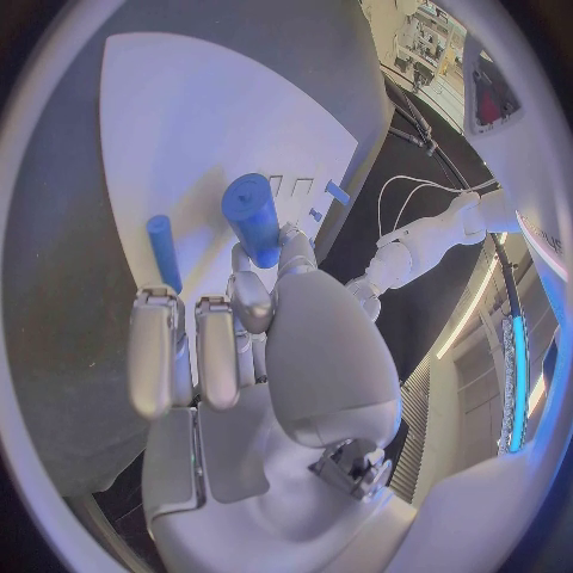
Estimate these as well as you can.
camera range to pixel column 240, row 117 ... 8.3 cm
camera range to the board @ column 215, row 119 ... 7.2 cm
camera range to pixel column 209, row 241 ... 12.9 cm
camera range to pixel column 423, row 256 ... 29.2 cm
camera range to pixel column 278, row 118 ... 10.6 cm
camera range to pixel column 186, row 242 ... 10.9 cm
